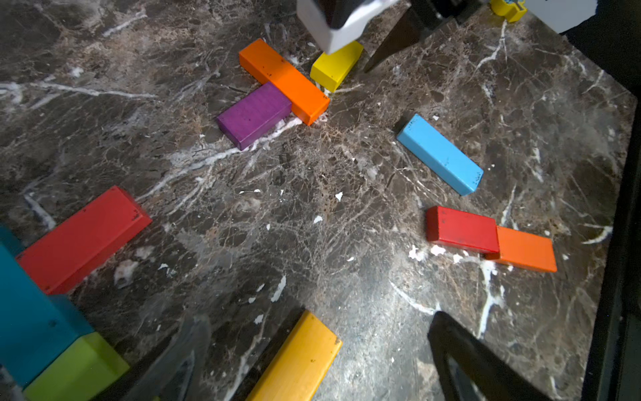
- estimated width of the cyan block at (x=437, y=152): 0.03 m.
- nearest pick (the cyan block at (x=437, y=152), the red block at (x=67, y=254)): The red block.
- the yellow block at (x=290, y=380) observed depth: 0.14 m.
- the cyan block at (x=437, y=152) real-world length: 0.09 m.
